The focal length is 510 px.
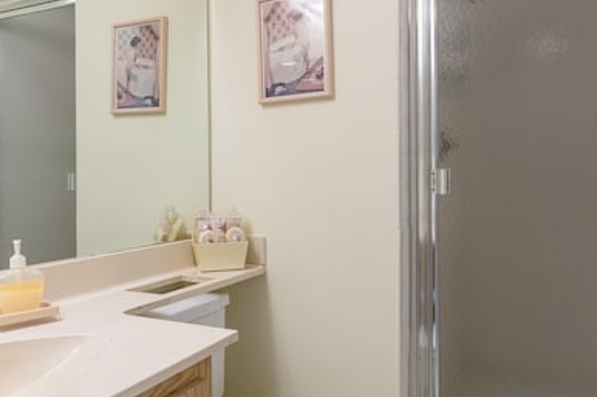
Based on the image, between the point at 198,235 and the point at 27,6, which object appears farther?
the point at 198,235

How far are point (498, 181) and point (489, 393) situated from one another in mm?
713

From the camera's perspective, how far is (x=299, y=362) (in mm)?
1883

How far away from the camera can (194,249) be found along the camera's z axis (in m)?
1.87

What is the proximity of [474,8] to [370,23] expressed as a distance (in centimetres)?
35

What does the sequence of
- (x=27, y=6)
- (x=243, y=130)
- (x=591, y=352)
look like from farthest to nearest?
(x=243, y=130), (x=591, y=352), (x=27, y=6)

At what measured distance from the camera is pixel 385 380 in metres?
1.74

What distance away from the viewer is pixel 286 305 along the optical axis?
6.26 ft

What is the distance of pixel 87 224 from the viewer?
4.95 ft

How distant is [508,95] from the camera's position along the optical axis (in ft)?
5.76

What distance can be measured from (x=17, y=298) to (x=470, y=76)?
1.53m

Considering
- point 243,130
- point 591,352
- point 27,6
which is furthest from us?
point 243,130

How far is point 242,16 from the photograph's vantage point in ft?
6.48

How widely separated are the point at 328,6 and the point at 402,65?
1.08 ft

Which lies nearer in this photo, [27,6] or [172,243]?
[27,6]

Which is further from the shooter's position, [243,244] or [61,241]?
[243,244]

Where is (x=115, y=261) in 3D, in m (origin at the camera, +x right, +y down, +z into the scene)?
(-0.57, 0.20, 1.54)

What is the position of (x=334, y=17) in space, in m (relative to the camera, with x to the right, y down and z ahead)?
(0.12, -0.63, 1.81)

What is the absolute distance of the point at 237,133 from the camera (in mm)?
1980

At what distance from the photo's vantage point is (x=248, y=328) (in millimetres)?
1972

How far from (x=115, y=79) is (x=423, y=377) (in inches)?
58.3

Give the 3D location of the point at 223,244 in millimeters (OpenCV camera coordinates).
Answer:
(-275, 169, 1834)

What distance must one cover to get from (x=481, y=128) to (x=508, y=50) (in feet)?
0.86
